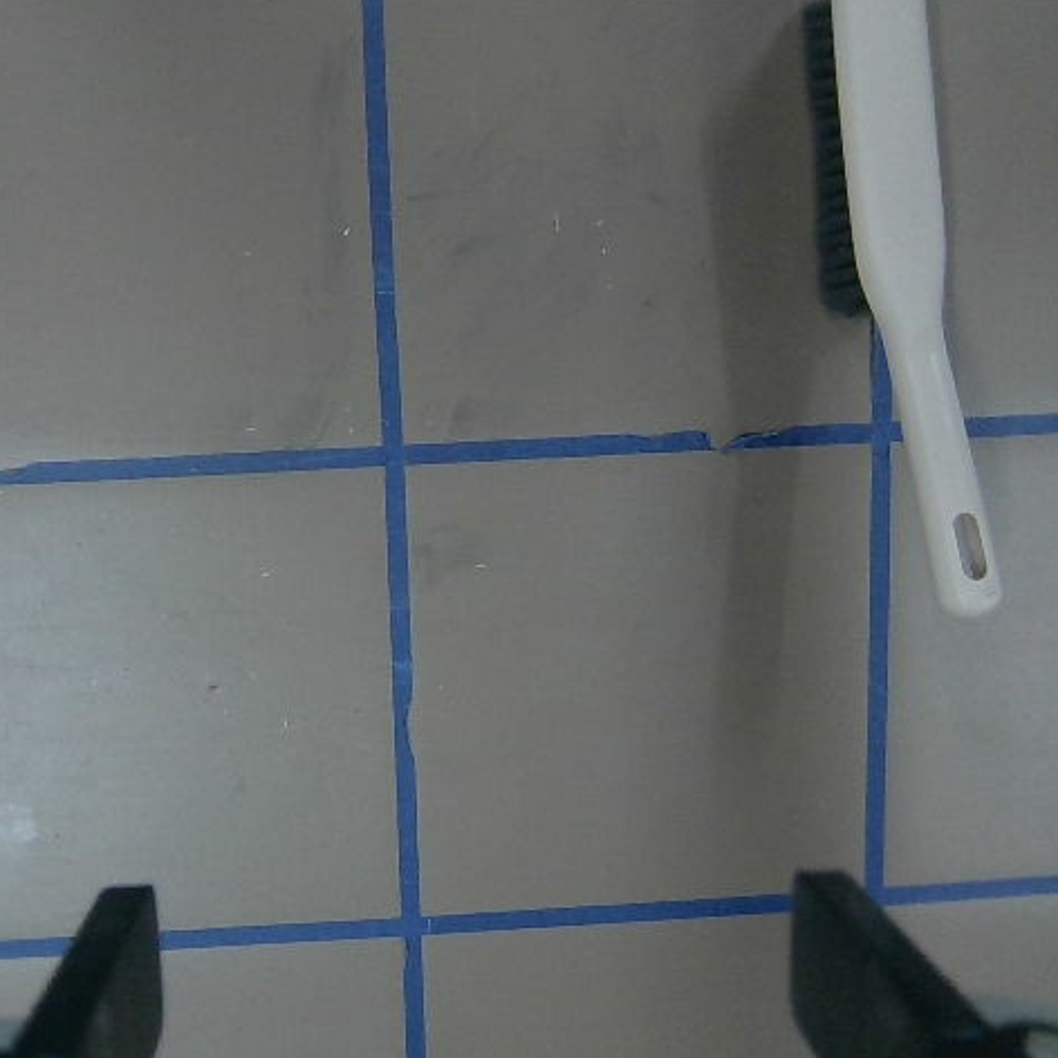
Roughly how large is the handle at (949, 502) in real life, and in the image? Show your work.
Actual size ≈ 12.4 cm
Endpoints: (912, 326), (974, 615)
Size in the image = √((974 − 912)² + (615 − 326)²) = 296 px
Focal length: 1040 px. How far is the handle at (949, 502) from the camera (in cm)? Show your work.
Depth = focal length × actual size ÷ size in the image = 1040 × 12.4 ÷ 296 = 43.6 cm
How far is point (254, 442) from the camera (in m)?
0.496
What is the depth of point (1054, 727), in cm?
52.6
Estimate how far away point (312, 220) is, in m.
0.485
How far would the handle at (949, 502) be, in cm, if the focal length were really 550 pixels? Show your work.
Depth = focal length × actual size ÷ size in the image = 550 × 12.4 ÷ 296 = 23.0 cm
